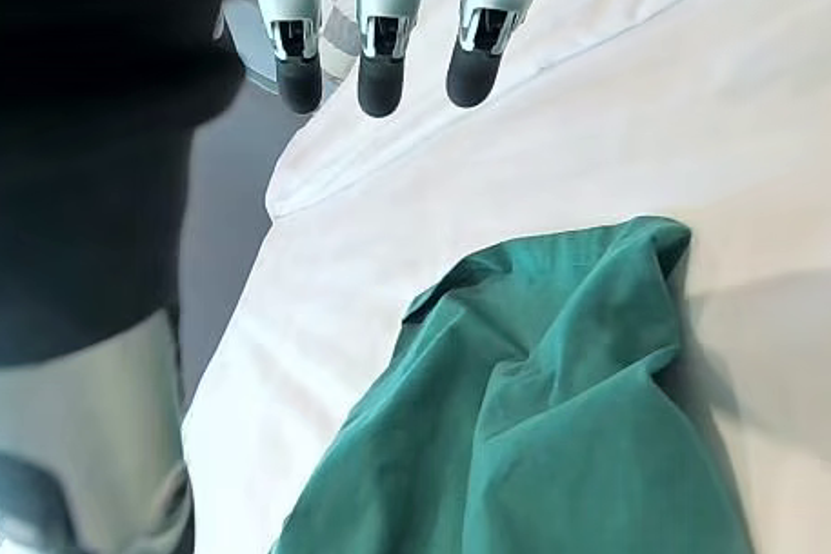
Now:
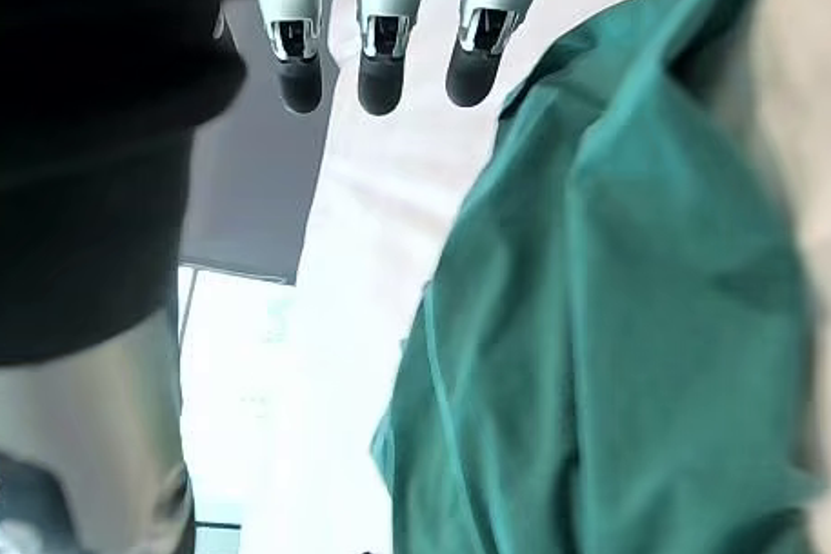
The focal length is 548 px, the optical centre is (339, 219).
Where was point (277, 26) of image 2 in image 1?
on the gripper
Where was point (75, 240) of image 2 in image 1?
on the gripper
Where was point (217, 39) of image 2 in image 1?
on the gripper
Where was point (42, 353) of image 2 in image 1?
on the gripper
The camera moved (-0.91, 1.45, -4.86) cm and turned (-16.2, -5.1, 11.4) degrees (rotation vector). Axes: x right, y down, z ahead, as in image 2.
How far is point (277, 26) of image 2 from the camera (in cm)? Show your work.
In image 1: it moves with the camera, so can't triangulate
Depth ≈ 15.6 cm
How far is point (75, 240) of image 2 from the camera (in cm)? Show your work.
In image 1: it moves with the camera, so can't triangulate
Depth ≈ 5.5 cm
